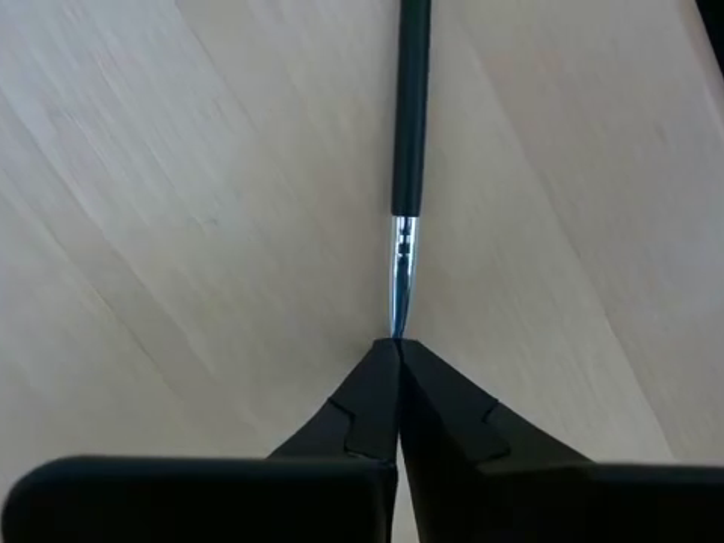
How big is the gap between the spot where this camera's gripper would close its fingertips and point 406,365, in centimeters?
1.9

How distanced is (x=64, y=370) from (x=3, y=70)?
62 millimetres

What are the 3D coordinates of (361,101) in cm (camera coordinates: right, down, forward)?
(0.0, -3.5, 10.1)

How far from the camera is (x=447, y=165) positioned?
0.10 m

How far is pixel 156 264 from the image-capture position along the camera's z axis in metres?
0.10

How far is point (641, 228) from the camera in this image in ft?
0.38

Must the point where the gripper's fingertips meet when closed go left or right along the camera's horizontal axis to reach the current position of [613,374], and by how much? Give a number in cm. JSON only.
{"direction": "right", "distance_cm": 5.5}

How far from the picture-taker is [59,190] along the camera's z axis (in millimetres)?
97

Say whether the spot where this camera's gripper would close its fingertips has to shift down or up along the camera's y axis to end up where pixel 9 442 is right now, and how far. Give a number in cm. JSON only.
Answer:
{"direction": "down", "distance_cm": 1.8}

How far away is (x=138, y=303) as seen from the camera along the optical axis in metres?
0.10

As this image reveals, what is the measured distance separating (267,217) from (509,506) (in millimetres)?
73

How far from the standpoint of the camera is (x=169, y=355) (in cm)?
10.6

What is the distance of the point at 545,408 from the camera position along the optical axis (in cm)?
12.1

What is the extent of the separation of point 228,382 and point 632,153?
0.10 metres

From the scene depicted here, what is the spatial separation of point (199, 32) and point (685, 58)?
0.10 meters

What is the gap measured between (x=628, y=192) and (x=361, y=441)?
0.288 feet

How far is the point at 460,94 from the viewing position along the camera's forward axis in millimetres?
103

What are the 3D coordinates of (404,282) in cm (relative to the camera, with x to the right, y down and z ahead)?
(0.9, 0.3, 10.9)

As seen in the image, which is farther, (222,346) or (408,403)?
(222,346)

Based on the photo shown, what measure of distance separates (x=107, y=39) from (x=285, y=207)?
4.6 cm

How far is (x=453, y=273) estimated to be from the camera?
11.1 centimetres

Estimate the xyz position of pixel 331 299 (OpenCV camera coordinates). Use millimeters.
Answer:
(-7, 6, 108)

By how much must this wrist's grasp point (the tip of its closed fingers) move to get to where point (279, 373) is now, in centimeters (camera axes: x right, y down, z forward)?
(-2.6, 0.3, 0.1)

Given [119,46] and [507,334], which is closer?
[119,46]
